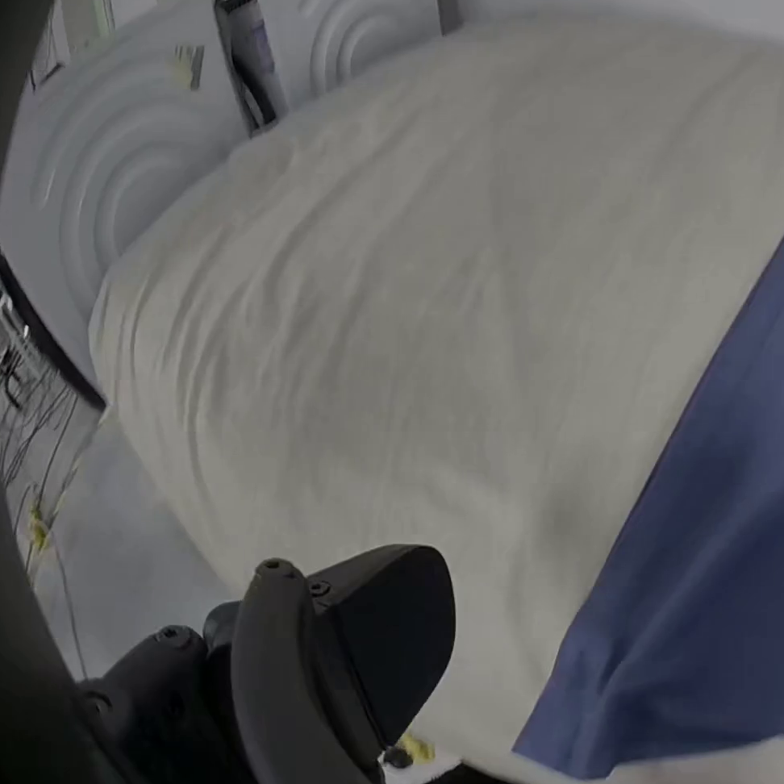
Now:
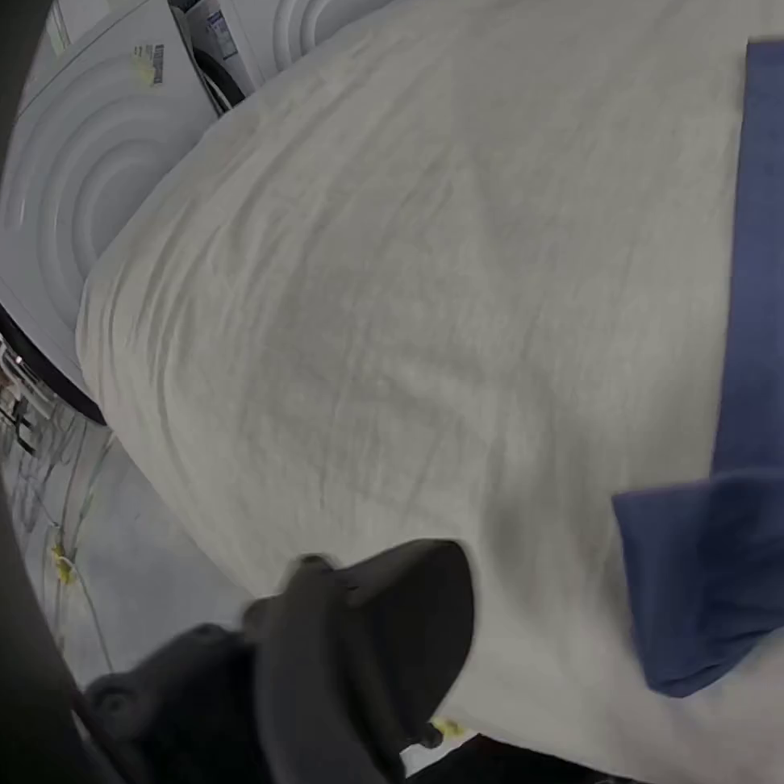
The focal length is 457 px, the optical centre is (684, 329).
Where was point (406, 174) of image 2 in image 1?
[438, 266]
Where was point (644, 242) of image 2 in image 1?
[650, 380]
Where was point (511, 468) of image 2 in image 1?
[529, 569]
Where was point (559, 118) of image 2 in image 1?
[583, 231]
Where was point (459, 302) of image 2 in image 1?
[487, 414]
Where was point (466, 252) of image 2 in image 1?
[494, 365]
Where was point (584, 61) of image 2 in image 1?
[609, 164]
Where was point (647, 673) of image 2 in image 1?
[624, 734]
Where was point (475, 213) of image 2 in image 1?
[502, 325]
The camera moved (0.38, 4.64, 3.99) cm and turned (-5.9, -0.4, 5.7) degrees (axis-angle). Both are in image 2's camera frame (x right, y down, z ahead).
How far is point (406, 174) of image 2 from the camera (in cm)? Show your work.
In image 1: (438, 266)
Lens distortion: too large to triangulate
Estimated depth ≈ 26.8 cm
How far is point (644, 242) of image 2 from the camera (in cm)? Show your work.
In image 1: (650, 380)
Lens distortion: small
With the camera's turn undone = (650, 380) rotated by (5.9, 0.4, -5.7) degrees = (656, 336)
Parallax in y = 336 − 242 = 94 px
Pixels from centre = 336 − 329 = 7 px
Depth = (focal length × move down − pixels from centre × move ahead) ÷ parallax = (457 × 4.64 − 7 × 3.99) ÷ 94 = (2120.48 − 27.93) ÷ 94 = 2092.55 ÷ 94 = 22.3 cm
